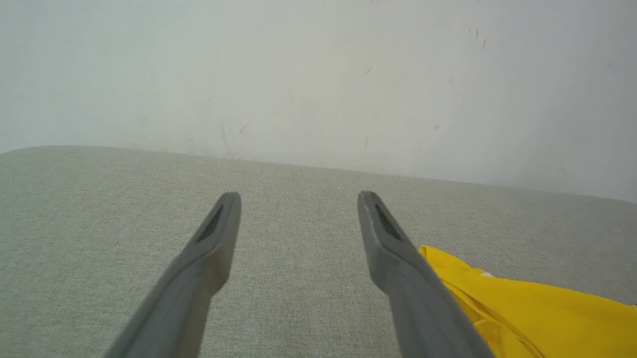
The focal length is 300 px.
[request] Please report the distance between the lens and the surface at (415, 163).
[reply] 24.4 in
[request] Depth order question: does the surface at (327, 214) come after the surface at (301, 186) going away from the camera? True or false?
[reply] False
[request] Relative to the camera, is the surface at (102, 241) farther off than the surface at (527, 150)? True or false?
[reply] False
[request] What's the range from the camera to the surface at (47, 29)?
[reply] 16.8 in
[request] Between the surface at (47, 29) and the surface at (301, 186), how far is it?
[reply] 18.6 in
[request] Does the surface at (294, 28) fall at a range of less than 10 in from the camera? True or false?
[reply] False
